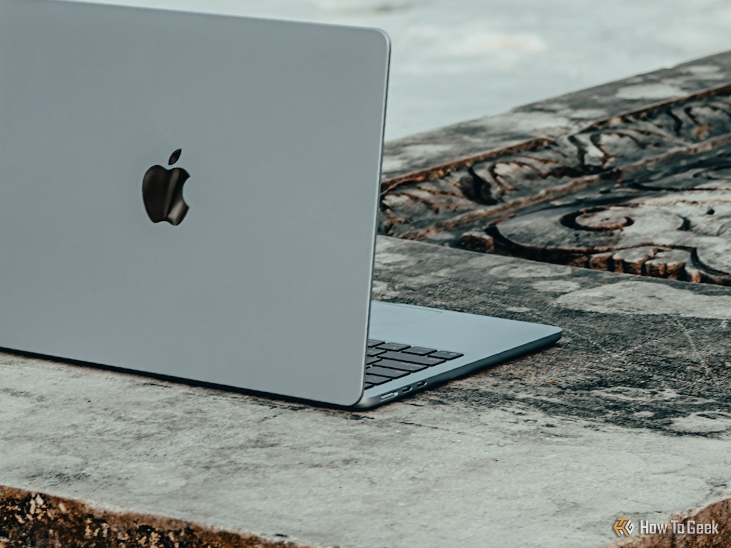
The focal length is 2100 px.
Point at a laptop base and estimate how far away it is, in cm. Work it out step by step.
Location: (438, 346)
Edges: (368, 359), (560, 329)
Apparent size = sqrt((560 - 368)^2 + (359 - 329)^2) = 194 px
Real size ≈ 11.6 cm
Depth = focal length * real size / apparent size = 2100 * 11.6 / 194 = 125.6 cm
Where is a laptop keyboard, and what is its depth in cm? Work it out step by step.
Location: (399, 361)
Edges: (364, 366), (461, 354)
Apparent size = sqrt((461 - 364)^2 + (366 - 354)^2) = 98 px
Real size ≈ 5.6 cm
Depth = focal length * real size / apparent size = 2100 * 5.6 / 98 = 120.0 cm
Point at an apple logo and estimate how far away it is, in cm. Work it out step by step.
Location: (165, 191)
Edges: (164, 221), (176, 149)
Apparent size = sqrt((176 - 164)^2 + (221 - 149)^2) = 73 px
Real size ≈ 4.1 cm
Depth = focal length * real size / apparent size = 2100 * 4.1 / 73 = 117.9 cm
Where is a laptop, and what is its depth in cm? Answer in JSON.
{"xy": [199, 204], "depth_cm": 116.3}
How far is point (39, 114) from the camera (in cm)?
121.2
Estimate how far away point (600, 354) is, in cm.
126.4
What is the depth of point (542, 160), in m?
1.811
